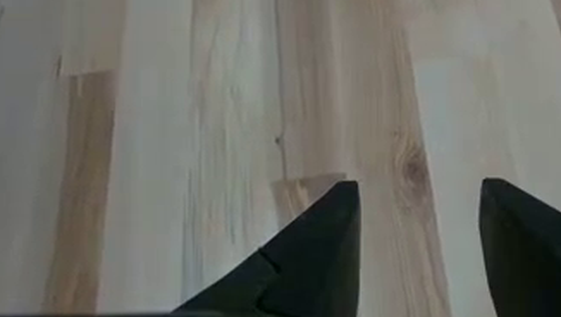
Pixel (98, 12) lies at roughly 0.37 m from the camera.
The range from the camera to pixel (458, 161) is 0.29 m.
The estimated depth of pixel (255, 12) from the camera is 0.35 m.
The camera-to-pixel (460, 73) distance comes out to 0.30 m.
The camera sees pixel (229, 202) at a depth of 0.31 m.
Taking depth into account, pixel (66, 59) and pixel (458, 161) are 0.25 m apart.
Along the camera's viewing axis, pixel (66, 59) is 0.37 m out.
